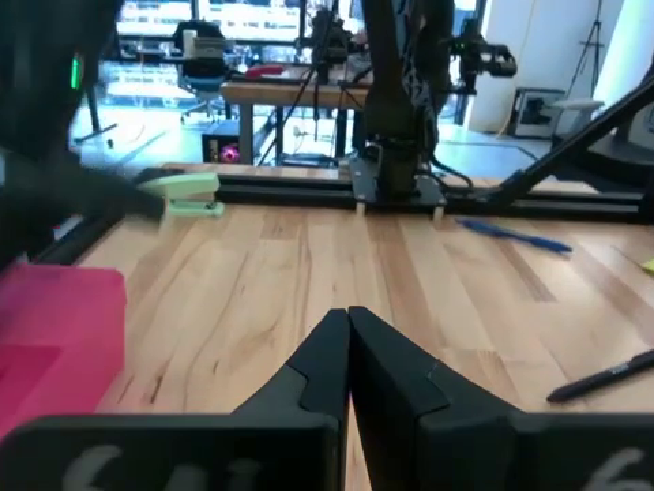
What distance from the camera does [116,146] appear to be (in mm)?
3479

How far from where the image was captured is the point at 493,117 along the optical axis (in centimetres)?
450.4

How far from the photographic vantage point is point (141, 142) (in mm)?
3635

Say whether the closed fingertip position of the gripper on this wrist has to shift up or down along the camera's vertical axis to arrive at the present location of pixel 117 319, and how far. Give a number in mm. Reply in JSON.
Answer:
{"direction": "down", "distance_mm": 31}

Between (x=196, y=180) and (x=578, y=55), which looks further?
(x=578, y=55)

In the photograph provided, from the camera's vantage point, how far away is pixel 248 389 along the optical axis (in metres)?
0.304

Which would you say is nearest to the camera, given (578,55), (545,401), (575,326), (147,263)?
(545,401)

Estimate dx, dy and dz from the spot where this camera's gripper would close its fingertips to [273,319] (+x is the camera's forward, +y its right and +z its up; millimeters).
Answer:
(270, -51, -44)

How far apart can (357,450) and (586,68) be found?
193.28 inches

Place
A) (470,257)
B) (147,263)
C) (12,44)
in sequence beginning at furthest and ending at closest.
(470,257)
(147,263)
(12,44)

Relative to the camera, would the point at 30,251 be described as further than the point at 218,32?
No

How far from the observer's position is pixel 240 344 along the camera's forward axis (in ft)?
1.141

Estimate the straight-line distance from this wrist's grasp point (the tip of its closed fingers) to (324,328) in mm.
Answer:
19

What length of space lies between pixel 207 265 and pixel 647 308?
0.437 meters

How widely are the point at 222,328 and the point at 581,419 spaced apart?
35.0 cm

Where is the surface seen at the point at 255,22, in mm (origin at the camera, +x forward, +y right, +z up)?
(3542, -583, 1800)

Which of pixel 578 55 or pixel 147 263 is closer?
pixel 147 263

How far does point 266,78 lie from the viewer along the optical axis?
1909 millimetres

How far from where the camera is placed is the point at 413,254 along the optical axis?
1.680 feet

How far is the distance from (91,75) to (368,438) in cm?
22.9

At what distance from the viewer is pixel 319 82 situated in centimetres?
179.6

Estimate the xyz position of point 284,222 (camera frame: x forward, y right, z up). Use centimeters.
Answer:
(56.6, -5.6, 2.9)

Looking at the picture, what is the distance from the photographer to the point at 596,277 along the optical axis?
48.8cm

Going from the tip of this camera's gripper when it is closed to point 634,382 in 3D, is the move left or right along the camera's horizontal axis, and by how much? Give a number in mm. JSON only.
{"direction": "right", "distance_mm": 226}

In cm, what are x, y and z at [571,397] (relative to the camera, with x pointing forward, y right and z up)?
(31.9, 17.3, -10.8)

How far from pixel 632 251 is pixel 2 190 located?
0.633m

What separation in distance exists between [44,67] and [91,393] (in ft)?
0.625
